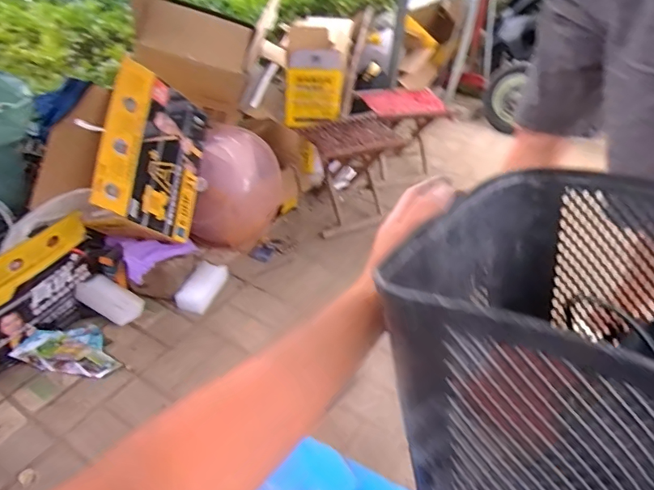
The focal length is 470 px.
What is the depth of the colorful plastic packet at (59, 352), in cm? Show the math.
Edges: (14, 348), (123, 366)
Actual size ≈ 27.1 cm
Size in the image = √((123 − 14)² + (366 − 348)²) = 110 px
Depth = focal length × actual size ÷ size in the image = 470 × 27.1 ÷ 110 = 115.8 cm
